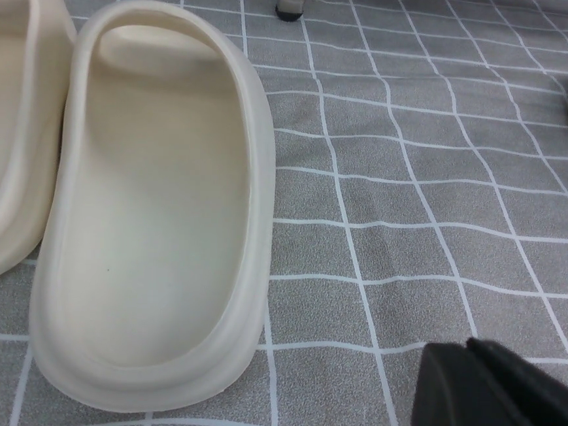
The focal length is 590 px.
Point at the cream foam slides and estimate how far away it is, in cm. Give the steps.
Position in the image: (153, 210)
Opposite edges: (54, 192), (272, 231)
Span in pixels = √((272 − 54)² + (231 − 192)²) = 221 px
Actual span ≈ 9.0 cm
Distance = focal length × actual span / span in pixels = 590 × 9.0 / 221 = 24.0 cm
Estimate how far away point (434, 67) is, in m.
0.45
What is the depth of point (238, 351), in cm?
21.7
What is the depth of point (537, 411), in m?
0.09
